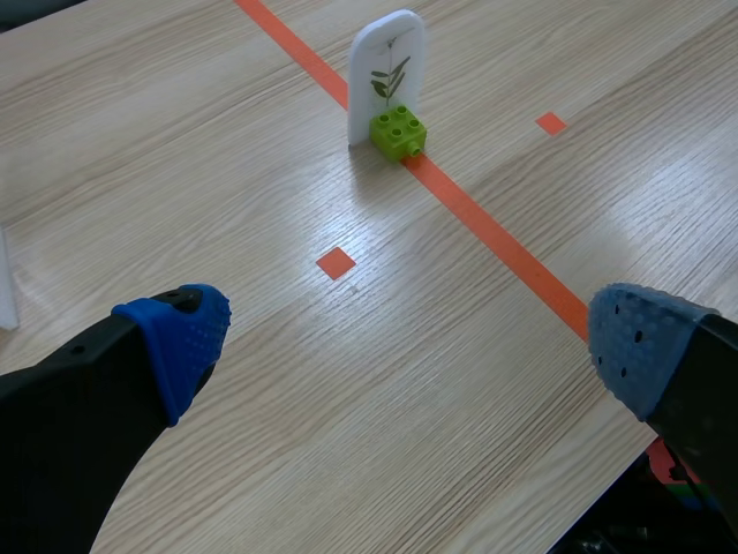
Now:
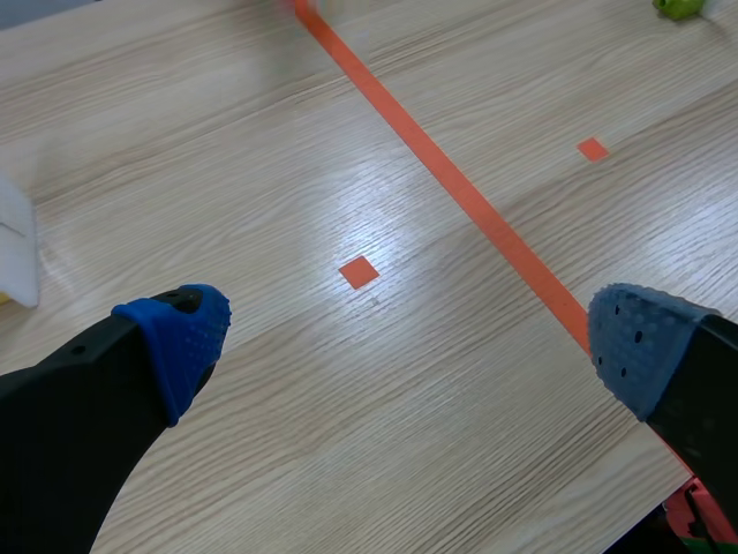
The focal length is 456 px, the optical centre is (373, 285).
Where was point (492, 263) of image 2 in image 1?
[465, 242]
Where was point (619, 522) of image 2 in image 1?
[605, 474]
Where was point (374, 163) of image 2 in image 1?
[341, 155]
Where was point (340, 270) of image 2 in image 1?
[317, 263]
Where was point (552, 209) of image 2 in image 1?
[518, 184]
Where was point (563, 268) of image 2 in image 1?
[532, 240]
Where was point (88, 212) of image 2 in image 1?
[59, 230]
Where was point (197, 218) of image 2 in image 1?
[171, 225]
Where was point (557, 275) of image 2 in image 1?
[527, 247]
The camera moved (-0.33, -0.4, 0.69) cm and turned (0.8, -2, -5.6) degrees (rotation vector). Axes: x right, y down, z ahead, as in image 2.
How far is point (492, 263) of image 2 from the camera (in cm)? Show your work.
Match in image 1: (465, 242)
Lens distortion: small
With the camera's turn undone = (465, 242) rotated by (-0.8, 2, 5.6) degrees = (485, 258)
Parallax in x = 485 - 492 = -7 px, too small to triangulate
Estimated depth ≈ 30.3 cm
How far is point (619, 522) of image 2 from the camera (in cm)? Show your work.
Match in image 1: (605, 474)
Lens distortion: small
With the camera's turn undone = (605, 474) rotated by (-0.8, 2, 5.6) degrees = (606, 508)
Parallax in y = 508 - 522 = -14 px
Pixels from centre = 508 - 285 = 223 px
Depth = (focal length × move down - pixels from centre × move ahead) / parallax = (456 × (-0.4) - 223 × 0.69) / (-14) = (-182.4 - 153.87) / (-14) = -336.27 / (-14) = 24.0 cm
